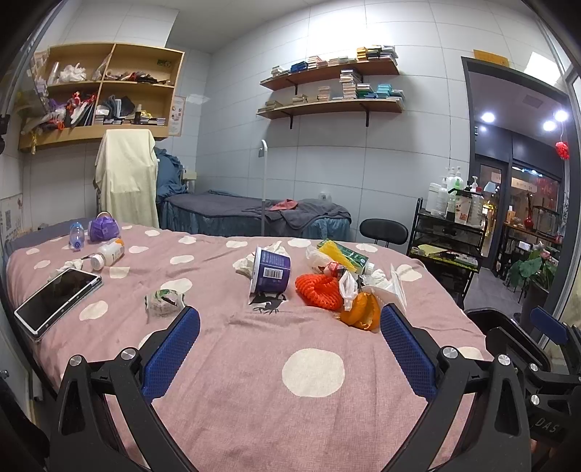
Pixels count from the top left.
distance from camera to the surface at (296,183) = 182.5 centimeters
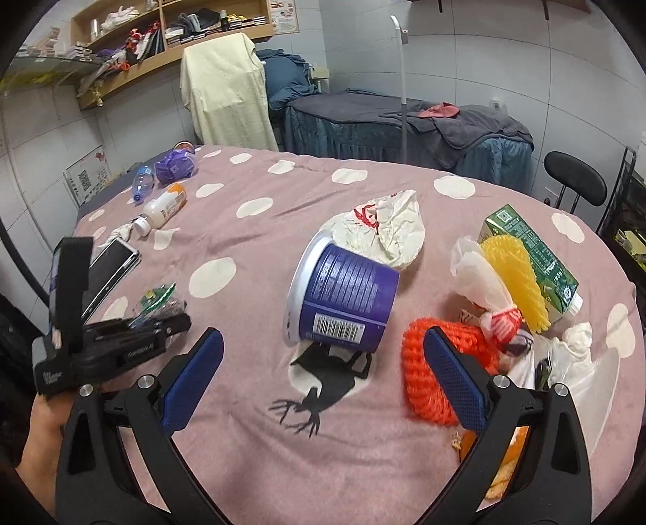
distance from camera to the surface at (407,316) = 20.5 centimeters
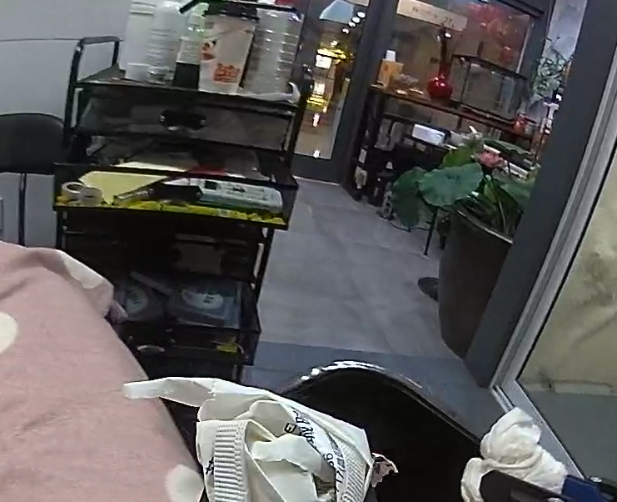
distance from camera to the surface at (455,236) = 209.8 centimeters
